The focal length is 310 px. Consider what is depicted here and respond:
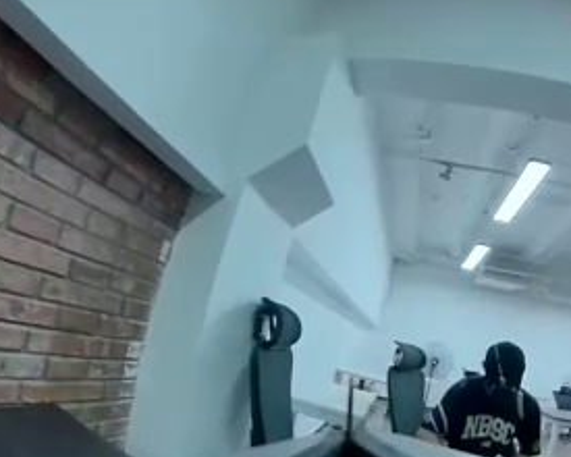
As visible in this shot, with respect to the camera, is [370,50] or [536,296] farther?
[536,296]

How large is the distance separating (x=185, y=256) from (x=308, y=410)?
0.895 metres

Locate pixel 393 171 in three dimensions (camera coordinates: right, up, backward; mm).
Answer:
(1172, 661, -3351)

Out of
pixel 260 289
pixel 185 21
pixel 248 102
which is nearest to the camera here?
pixel 185 21

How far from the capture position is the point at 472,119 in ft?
7.696

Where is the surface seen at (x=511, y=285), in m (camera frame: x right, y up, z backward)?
(3.137, -0.723, -3.600)

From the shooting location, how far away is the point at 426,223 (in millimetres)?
4181

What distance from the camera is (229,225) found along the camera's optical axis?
0.923 metres

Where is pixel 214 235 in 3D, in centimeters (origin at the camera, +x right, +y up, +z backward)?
(-20.5, -1.9, -92.7)

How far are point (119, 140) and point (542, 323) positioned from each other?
5.081 metres

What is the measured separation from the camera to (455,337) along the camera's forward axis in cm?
383.0

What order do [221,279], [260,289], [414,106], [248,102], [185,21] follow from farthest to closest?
1. [414,106]
2. [260,289]
3. [248,102]
4. [221,279]
5. [185,21]

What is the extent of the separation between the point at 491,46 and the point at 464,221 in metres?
3.218

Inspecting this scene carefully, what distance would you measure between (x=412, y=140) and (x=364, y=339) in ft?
9.647

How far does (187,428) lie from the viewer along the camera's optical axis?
776mm

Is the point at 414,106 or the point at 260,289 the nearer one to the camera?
the point at 260,289

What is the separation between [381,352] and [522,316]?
2.188 meters

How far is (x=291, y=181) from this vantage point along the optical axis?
1055 millimetres

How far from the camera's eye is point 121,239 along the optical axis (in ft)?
2.645

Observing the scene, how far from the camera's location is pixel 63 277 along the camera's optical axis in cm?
66.0

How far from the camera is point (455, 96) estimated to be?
1119mm

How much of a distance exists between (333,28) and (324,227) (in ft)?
3.323

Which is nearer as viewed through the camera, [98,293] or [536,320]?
[98,293]
